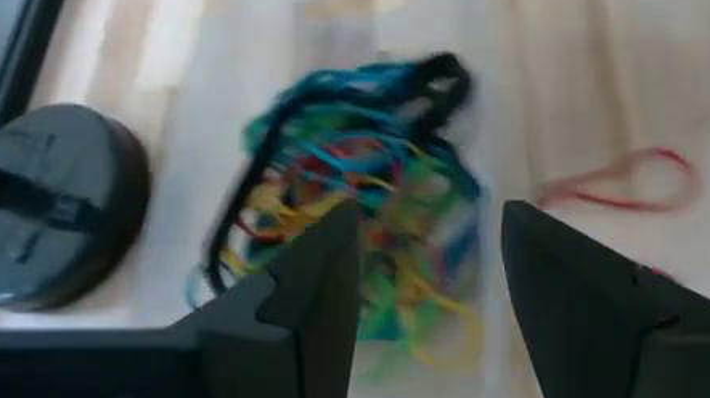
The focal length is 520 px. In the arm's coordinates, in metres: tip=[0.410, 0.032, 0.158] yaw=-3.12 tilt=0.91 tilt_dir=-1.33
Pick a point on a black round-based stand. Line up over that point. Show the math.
Black round-based stand: at (31, 255)
Where the gripper would land: (504, 334)
Offset right in the image ≈ -0.251 m
Offset up in the image ≈ 0.048 m
Image right, in the arm's axes = (cos(yaw), sin(yaw)) = (cos(-3.12), sin(-3.12)) = (-1.000, -0.022)
Image up, in the arm's axes = (-sin(yaw), cos(yaw)) = (0.022, -1.000)
Move = offset right × image right + offset up × image up = -0.251 × (-1.000, -0.022) + 0.048 × (0.022, -1.000) = (0.252, -0.042) m
New position = tip + move = (0.410, 0.032) + (0.252, -0.042) = (0.662, -0.010) m
Distance to move = √(0.252² + (-0.042)²) = 0.255 m
Lined up before moving (within 0.02 m)? 0.255 ≥ 0.02, so no
